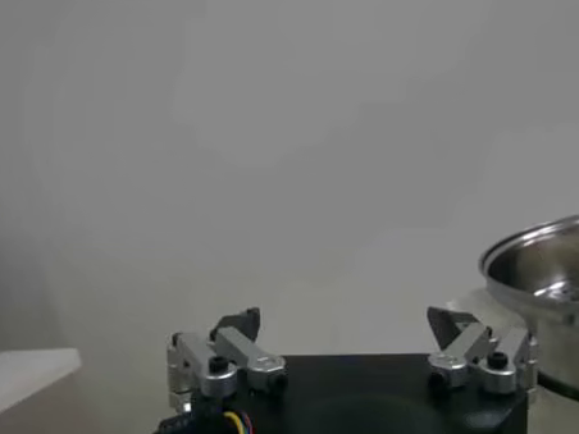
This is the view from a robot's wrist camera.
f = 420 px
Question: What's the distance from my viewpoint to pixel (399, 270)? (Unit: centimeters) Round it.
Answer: 68

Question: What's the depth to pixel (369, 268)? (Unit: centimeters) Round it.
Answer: 69

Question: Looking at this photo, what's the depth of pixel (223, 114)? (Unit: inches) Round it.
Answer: 27

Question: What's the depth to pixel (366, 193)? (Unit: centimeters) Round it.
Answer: 67

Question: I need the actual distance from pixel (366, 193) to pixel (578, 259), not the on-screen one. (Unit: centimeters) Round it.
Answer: 31

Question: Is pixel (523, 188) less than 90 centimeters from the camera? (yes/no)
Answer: Yes.

